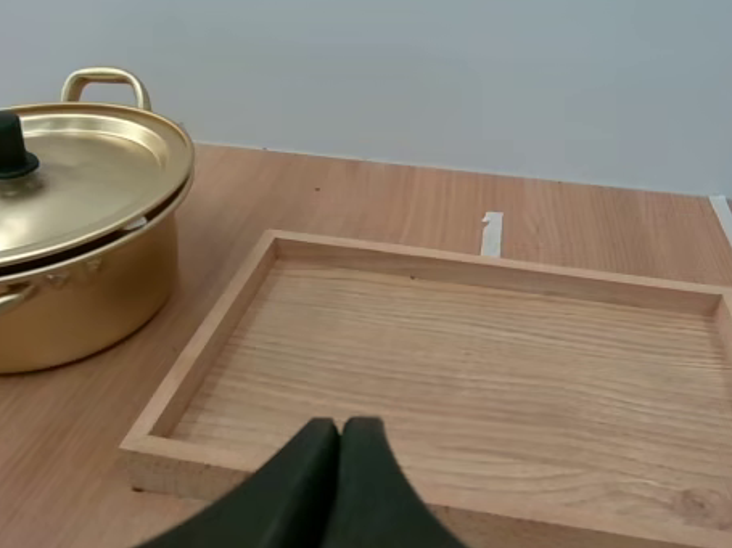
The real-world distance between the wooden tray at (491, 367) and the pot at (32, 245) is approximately 20.5 centimeters.
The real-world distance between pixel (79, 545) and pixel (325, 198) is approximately 26.9 centimeters.
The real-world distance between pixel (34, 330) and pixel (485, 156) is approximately 31.9 centimeters.
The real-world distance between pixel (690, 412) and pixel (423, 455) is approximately 12.3 centimeters.
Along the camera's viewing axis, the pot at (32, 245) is 26.3 centimeters out.
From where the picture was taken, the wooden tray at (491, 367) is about 29.3 centimeters away.
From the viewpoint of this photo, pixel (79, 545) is 23.4 centimeters away.
